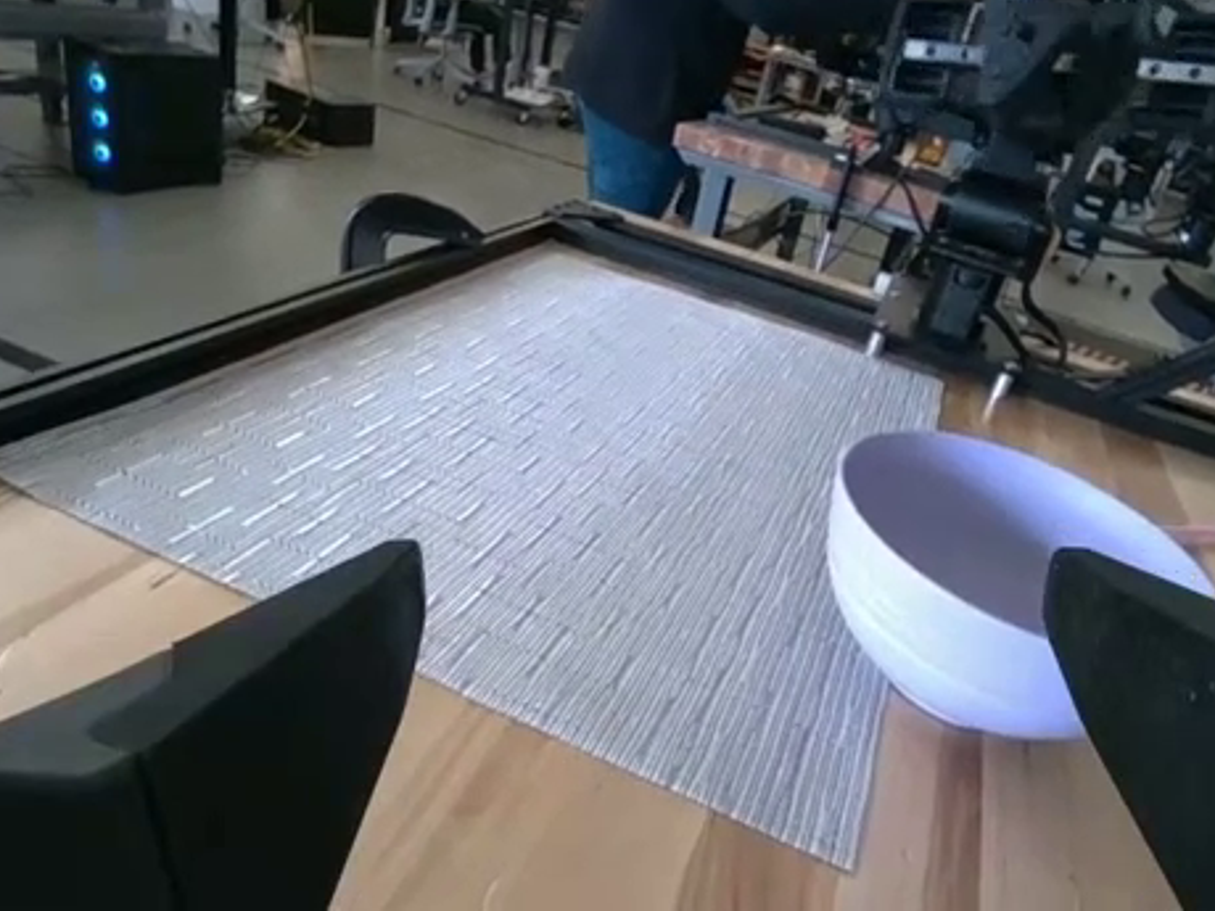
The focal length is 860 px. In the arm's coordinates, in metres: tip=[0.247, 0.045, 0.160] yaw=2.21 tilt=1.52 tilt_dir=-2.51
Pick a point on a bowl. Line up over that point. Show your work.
Bowl: at (986, 582)
Going straight down, the gripper lands: below the image
Offset right in the image ≈ 0.157 m
Offset up in the image ≈ 0.232 m
Image right, in the arm's axes = (cos(yaw), sin(yaw)) = (cos(2.21), sin(2.21)) = (-0.597, 0.803)
Image up, in the arm's axes = (-sin(yaw), cos(yaw)) = (-0.803, -0.597)
Move = offset right · image right + offset up · image up = 0.157 · (-0.597, 0.803) + 0.232 · (-0.803, -0.597) = (-0.280, -0.012) m
Goal = tip + move = (0.247, 0.045) + (-0.280, -0.012) = (-0.033, 0.033) m
Length of the move = √((-0.280)² + (-0.012)²) = 0.280 m
Already lined up (within 0.02 m)? 0.280 ≥ 0.02, so no
